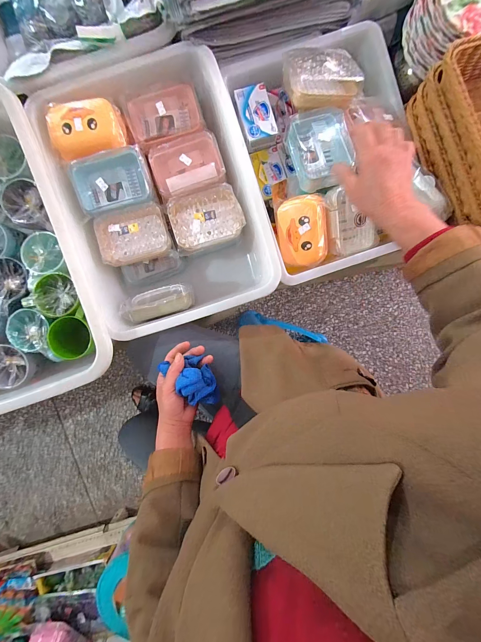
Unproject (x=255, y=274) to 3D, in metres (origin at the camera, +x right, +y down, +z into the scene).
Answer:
(0.035, -0.107, 0.596)

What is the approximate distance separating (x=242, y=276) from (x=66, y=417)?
1028 mm

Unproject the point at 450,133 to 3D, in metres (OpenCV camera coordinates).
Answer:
(0.340, -0.304, 0.422)

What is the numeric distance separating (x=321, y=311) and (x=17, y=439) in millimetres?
1386

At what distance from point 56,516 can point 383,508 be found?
1.519m

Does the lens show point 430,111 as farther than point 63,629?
No

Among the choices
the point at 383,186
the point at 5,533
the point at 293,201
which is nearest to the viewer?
the point at 383,186

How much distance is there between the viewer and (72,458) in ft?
3.645

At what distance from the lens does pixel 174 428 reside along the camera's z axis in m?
0.432

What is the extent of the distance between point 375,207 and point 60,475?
1.470 m

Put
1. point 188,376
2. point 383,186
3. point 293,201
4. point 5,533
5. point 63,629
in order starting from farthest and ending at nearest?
point 5,533 → point 63,629 → point 293,201 → point 188,376 → point 383,186

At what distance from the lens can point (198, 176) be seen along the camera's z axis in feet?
1.627

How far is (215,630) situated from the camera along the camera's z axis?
168 mm

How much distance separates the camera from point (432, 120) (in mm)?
444

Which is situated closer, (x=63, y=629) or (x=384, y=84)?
(x=384, y=84)

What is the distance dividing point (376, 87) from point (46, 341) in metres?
0.816

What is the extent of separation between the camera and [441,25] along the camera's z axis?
0.429m

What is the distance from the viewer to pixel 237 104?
1.622 feet

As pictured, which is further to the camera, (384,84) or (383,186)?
(384,84)

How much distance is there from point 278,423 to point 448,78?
22.28 inches

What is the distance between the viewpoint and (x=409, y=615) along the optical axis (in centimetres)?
11.7

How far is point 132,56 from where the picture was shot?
0.473 m

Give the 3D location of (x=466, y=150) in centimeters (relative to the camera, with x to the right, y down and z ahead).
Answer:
(35.3, -26.5, 40.6)
